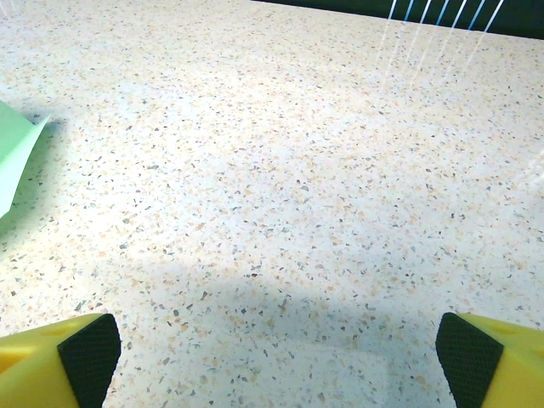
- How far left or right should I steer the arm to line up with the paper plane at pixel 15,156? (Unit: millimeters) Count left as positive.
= +174
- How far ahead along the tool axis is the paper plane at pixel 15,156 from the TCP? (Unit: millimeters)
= 143
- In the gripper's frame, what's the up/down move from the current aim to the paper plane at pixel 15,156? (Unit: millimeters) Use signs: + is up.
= +5
